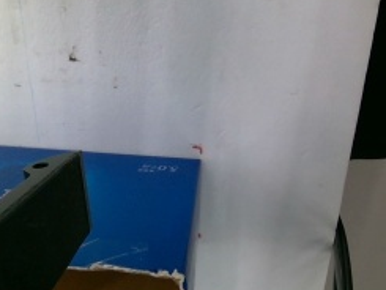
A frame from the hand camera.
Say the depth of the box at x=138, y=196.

25.4 centimeters

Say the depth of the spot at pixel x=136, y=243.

19.9 centimeters

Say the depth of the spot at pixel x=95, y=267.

17.8 centimeters

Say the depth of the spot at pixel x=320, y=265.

35.9 centimeters

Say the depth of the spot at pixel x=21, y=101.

32.4 centimeters

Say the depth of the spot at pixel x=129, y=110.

31.9 centimeters

